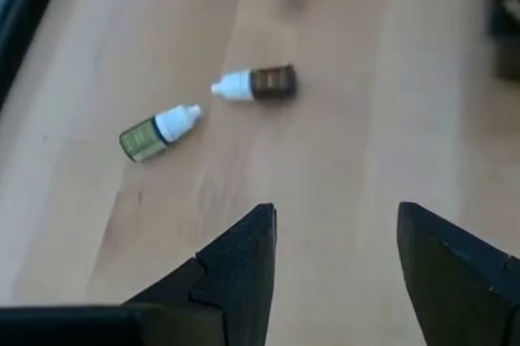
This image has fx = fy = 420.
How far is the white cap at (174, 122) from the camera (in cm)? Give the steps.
True size ~ 2.5 cm
Edges: (160, 130), (201, 110)
Size in the image = sqrt((201 - 160)**2 + (130 - 110)**2) = 46 px
Distance = focal length * true size / size in the image = 420 * 2.5 / 46 = 22.8 cm
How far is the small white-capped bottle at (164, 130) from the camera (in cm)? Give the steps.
True size ~ 4.8 cm
Edges: (125, 150), (201, 112)
Size in the image = sqrt((201 - 125)**2 + (150 - 112)**2) = 85 px
Distance = focal length * true size / size in the image = 420 * 4.8 / 85 = 23.7 cm
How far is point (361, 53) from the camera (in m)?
0.242
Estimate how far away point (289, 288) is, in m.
0.203
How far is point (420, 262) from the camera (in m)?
0.089
